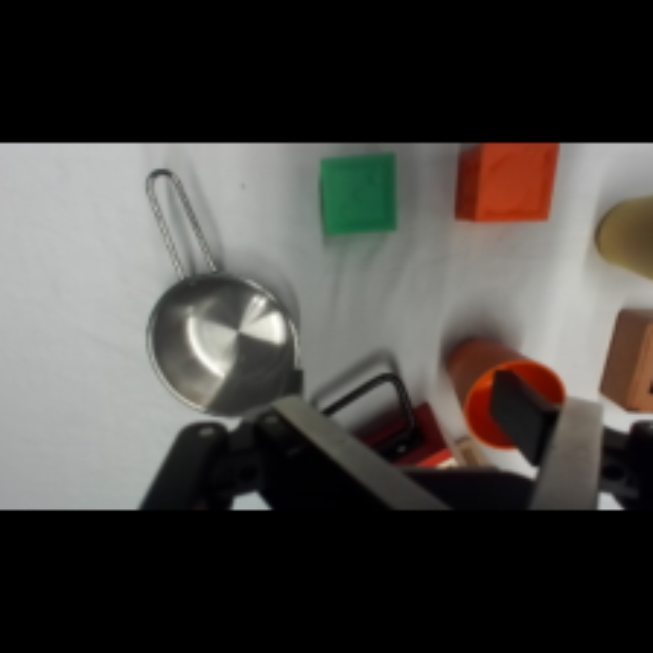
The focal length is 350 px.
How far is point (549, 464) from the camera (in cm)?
8.1
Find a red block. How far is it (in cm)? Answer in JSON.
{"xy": [505, 182], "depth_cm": 25.5}
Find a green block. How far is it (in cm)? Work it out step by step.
Position in the image: (360, 193)
Endpoints: (322, 195), (395, 195)
Span in pixels = 395 - 322 = 73 px
Real span ≈ 5.4 cm
Distance = focal length × real span / span in pixels = 350 × 5.4 / 73 = 25.9 cm
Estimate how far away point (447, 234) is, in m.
0.314
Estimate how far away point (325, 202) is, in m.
0.263
